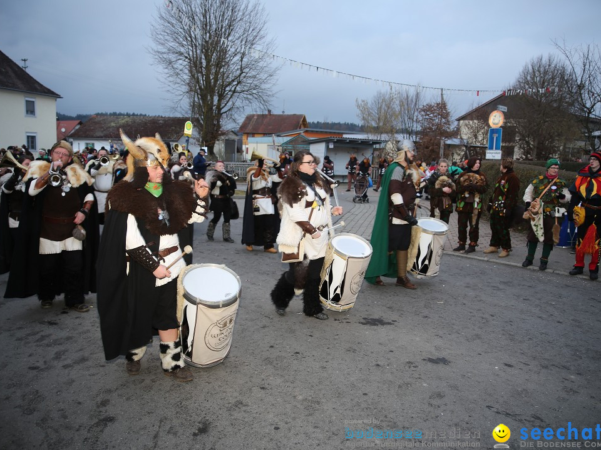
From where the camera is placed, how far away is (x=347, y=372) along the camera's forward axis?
380 centimetres

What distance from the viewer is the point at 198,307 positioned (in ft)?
10.9

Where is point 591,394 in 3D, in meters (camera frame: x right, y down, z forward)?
(2.39, 1.39, 3.57)

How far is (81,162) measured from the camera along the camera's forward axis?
568 centimetres

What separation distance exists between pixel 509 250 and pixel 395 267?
131 inches

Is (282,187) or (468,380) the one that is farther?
(282,187)

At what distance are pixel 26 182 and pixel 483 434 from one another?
4.99 meters

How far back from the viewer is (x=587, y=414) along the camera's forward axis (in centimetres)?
328

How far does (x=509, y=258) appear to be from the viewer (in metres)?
8.46

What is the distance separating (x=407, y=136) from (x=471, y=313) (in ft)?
113

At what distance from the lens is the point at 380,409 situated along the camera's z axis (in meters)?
3.23

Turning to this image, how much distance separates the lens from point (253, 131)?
59.4 metres

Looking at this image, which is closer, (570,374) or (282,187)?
(570,374)

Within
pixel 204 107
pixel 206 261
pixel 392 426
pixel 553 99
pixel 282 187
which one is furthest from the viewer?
pixel 204 107

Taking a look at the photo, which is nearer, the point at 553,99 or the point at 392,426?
the point at 392,426

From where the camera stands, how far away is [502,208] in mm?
8193

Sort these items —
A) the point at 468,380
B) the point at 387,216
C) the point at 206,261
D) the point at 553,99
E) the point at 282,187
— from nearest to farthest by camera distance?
the point at 468,380
the point at 282,187
the point at 387,216
the point at 206,261
the point at 553,99

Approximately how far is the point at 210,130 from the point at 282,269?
24210 millimetres

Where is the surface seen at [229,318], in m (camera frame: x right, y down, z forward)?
(-0.57, 0.75, 3.46)

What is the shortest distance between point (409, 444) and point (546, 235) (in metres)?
5.94

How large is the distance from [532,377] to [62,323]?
4.72 metres

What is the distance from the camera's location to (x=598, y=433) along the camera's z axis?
3048mm

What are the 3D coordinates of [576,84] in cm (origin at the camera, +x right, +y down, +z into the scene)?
(913, -467, 1443)
